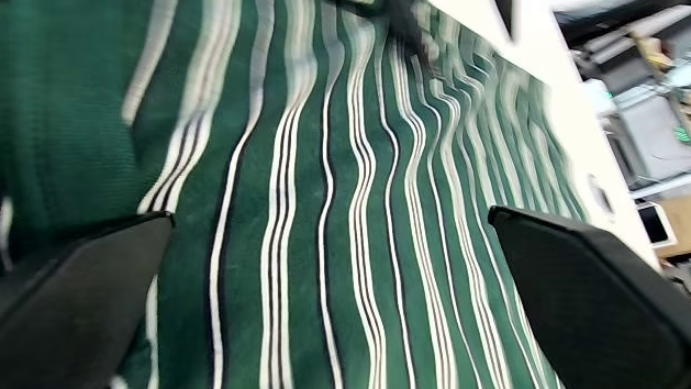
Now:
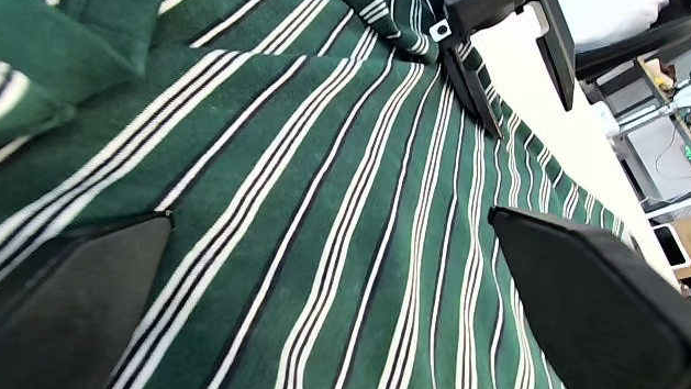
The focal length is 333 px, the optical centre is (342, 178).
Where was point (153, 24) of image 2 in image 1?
moved
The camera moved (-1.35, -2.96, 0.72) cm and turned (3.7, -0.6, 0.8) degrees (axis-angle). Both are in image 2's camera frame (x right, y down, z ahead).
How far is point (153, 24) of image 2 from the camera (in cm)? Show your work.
In image 1: it moved, so can't triangulate
Depth by eye ≈ 11.8 cm
